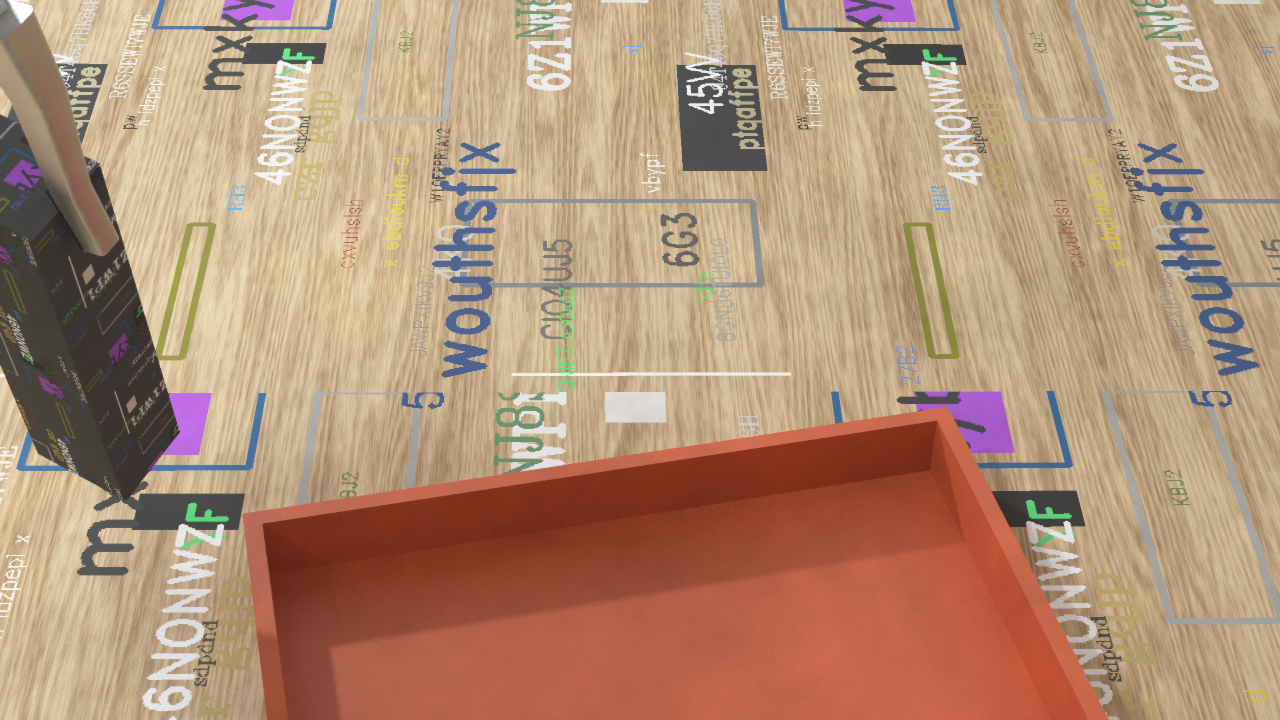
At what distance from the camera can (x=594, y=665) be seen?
831mm

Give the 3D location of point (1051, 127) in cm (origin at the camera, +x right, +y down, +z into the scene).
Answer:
(23.1, -13.0, 113.5)

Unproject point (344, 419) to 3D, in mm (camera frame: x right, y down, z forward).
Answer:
(-138, 28, 945)

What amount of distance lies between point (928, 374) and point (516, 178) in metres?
0.258

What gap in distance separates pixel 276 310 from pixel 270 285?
0.80 inches

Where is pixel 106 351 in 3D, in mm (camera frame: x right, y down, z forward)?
(-192, -3, 729)

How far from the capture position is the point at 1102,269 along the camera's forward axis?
103.8 centimetres

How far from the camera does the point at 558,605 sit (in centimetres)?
85.5

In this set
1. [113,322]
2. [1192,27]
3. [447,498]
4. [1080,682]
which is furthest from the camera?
[1192,27]

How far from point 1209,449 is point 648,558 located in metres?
0.271

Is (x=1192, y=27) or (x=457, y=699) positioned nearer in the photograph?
(x=457, y=699)

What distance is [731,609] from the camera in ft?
2.805

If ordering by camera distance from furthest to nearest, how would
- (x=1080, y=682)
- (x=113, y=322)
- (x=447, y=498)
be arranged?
1. (x=447, y=498)
2. (x=1080, y=682)
3. (x=113, y=322)

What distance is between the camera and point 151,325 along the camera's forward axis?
0.994 meters

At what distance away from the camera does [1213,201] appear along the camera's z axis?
1.084 m

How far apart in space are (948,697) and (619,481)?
0.169 metres

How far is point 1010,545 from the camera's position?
2.765 ft

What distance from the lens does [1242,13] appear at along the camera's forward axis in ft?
4.034

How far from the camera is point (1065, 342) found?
994 mm

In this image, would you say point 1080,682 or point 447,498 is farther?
point 447,498

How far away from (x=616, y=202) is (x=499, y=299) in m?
0.101

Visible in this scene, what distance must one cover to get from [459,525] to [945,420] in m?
0.220
